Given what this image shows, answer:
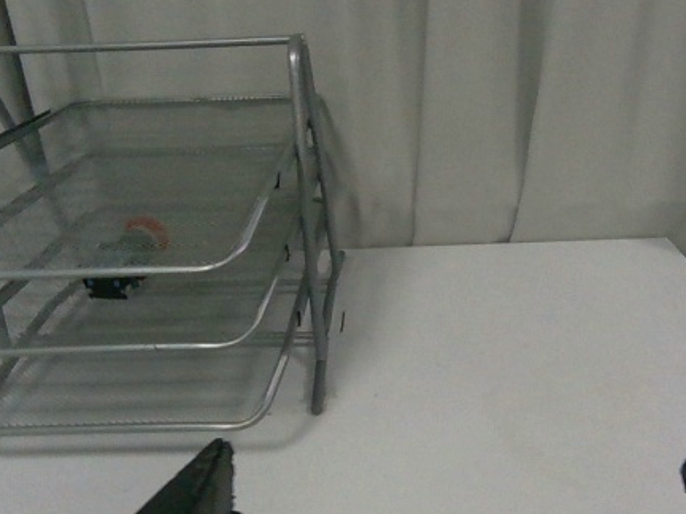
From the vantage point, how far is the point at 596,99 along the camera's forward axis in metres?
0.649

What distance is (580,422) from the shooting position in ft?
1.550

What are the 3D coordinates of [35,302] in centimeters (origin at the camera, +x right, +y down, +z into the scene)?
(-30.3, 4.6, 64.2)

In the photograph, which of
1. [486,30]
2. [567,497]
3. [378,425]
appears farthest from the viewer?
[486,30]

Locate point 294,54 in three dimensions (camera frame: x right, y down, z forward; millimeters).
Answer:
(-35, -147, 476)

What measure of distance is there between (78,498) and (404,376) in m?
0.264

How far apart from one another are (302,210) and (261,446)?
0.185 m

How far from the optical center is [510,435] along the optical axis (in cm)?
46.6

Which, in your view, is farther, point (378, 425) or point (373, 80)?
point (373, 80)

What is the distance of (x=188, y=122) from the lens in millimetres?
669

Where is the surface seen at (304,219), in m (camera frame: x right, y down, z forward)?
(-0.030, -0.029, 0.506)

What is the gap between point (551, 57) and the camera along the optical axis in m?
0.622

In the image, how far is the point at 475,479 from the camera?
0.429 meters

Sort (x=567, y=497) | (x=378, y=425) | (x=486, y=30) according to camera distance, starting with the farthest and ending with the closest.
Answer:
(x=486, y=30)
(x=378, y=425)
(x=567, y=497)

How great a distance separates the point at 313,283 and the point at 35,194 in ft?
0.864

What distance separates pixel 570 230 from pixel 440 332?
0.242 metres

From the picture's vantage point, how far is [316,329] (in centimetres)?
52.1

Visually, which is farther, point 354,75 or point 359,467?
point 354,75

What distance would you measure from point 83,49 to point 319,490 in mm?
450

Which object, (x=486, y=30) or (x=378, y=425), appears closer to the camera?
(x=378, y=425)

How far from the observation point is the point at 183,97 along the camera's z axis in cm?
65.8

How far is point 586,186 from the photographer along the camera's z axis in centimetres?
69.8
